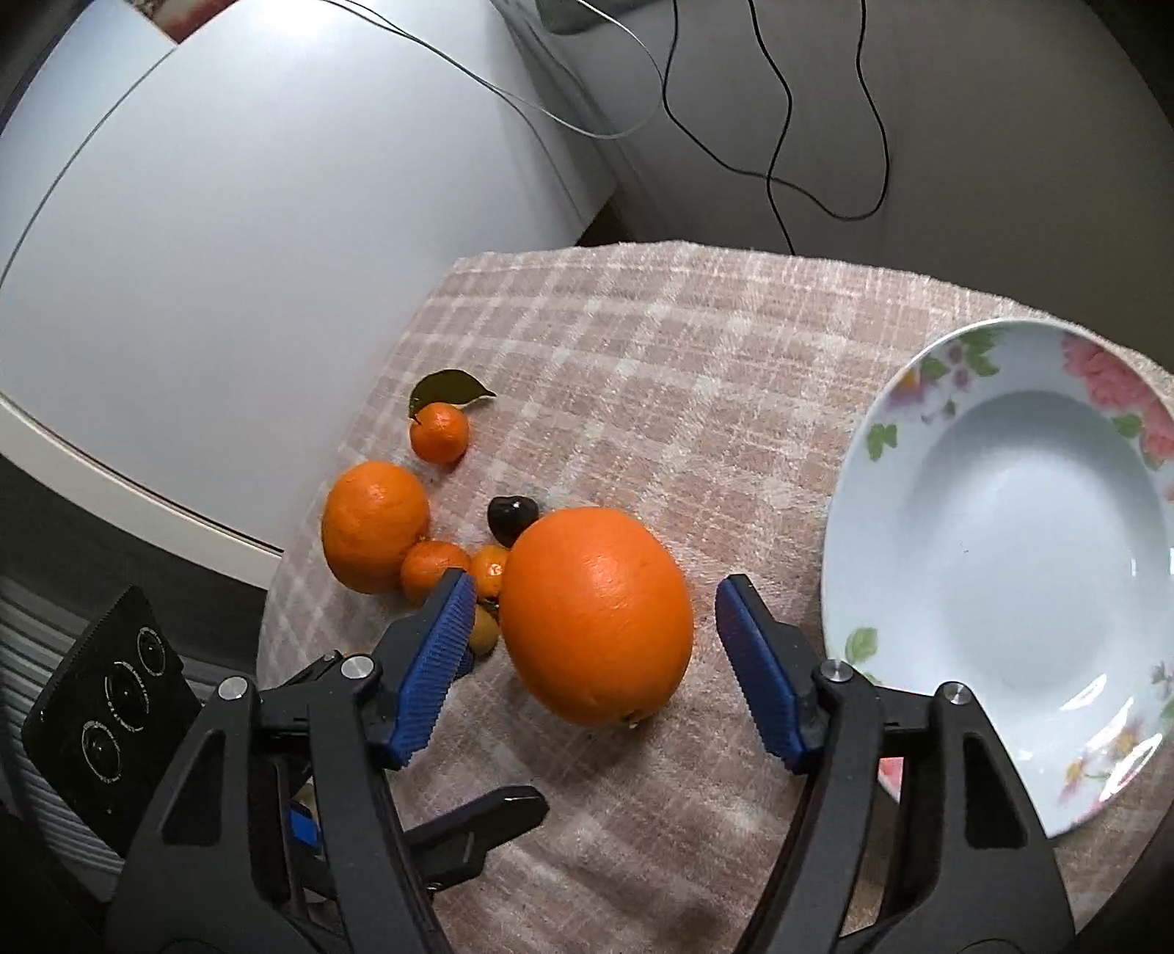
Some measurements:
1. Measured side to side, is the large orange seen at 596,614 larger than 0.08 m? Write 1 for yes and 0 for no.
0
2. Tell me which of the round orange seen at 376,508 and the large orange seen at 596,614 sits nearer to the lens.
The large orange.
